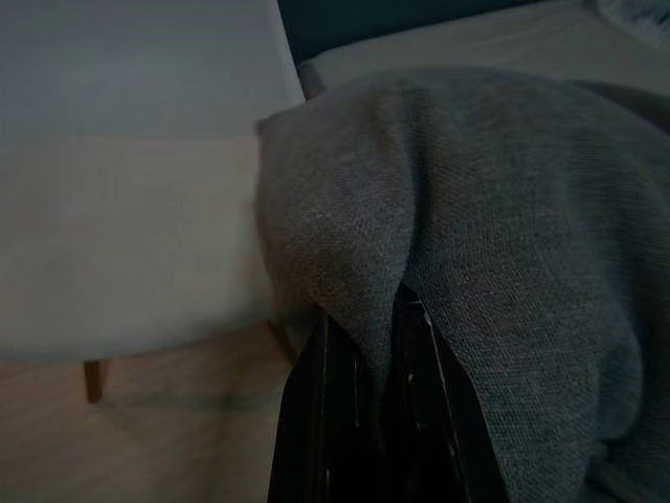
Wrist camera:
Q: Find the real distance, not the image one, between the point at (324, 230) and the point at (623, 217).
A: 8.4 cm
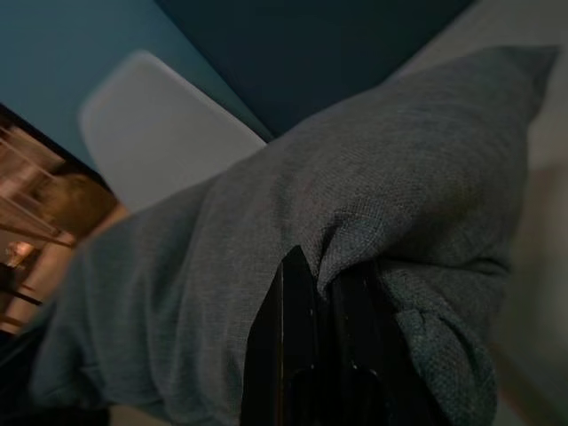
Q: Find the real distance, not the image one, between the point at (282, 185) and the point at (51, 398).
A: 17.3 cm
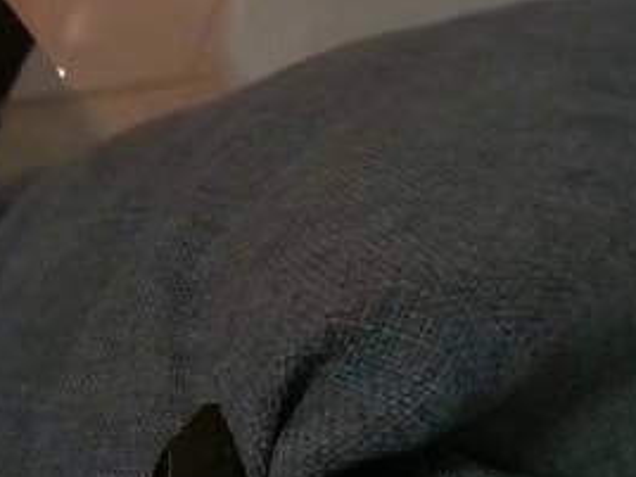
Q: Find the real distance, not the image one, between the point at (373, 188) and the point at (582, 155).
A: 2.6 cm
